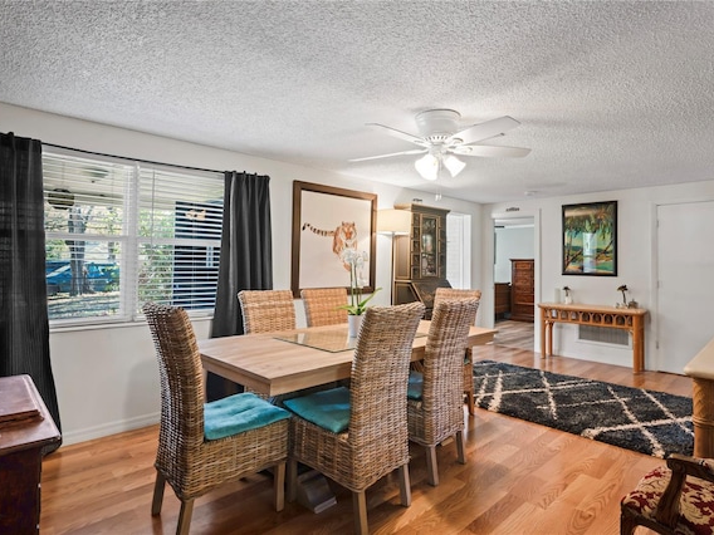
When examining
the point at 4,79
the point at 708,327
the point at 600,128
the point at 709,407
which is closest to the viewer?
the point at 709,407

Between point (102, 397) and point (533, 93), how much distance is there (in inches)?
143

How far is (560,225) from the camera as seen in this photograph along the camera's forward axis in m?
5.97

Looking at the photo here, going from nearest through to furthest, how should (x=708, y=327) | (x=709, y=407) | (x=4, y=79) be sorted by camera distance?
(x=709, y=407)
(x=4, y=79)
(x=708, y=327)

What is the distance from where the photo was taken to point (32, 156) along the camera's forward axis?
280cm

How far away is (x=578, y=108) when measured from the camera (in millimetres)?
2656

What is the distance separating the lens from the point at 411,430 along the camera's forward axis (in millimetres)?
2493

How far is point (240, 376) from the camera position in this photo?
2035mm

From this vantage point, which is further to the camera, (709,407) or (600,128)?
(600,128)

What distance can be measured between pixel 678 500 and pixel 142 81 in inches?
122

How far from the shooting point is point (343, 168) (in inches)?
176

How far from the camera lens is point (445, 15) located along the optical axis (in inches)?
66.2

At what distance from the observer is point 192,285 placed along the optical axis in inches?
146

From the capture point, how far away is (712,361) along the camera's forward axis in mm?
2033

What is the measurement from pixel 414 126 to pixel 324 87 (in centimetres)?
85

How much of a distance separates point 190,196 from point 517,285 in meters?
7.91

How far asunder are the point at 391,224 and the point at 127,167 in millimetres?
2855

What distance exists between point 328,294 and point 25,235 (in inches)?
86.7

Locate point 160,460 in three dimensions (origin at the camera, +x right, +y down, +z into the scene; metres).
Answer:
(-0.96, 0.94, 2.03)

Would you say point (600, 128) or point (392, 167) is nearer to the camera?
point (600, 128)

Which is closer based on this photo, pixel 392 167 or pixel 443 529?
pixel 443 529

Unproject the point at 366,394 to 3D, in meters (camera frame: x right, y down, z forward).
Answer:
(0.05, 0.62, 2.01)

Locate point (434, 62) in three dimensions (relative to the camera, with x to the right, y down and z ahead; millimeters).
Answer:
(384, -1020, 2053)
